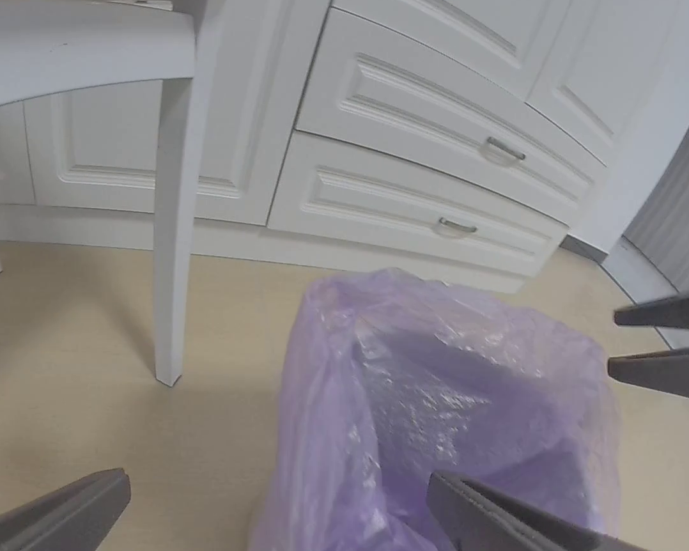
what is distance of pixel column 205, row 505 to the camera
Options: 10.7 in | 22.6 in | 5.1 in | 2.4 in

10.7 in

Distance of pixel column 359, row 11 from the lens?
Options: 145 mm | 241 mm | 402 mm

402 mm

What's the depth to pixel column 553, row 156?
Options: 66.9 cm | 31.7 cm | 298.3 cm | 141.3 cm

66.9 cm

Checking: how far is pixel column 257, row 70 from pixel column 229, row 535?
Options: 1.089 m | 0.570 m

0.570 m

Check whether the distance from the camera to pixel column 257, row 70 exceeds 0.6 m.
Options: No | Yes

No

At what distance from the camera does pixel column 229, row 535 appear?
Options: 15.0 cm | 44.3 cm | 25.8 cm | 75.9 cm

25.8 cm

